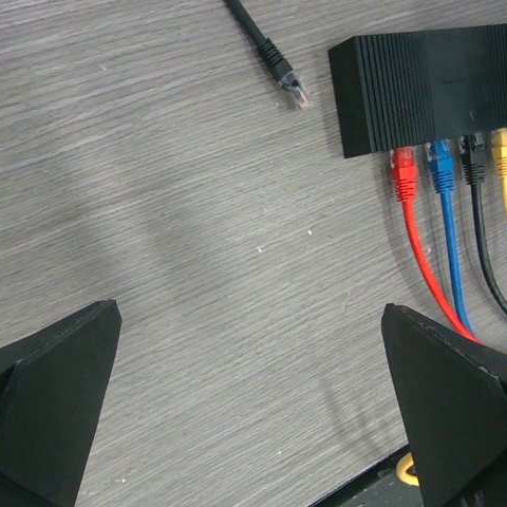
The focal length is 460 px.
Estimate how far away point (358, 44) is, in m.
0.25
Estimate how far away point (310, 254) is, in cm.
28.4
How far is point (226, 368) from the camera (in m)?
0.27
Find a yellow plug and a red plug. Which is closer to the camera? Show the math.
Yellow plug: pixel (502, 137), depth: about 31.1 cm
Red plug: pixel (401, 153), depth: about 28.2 cm
Compare the depths: 28.2 < 31.1
Closer: red plug
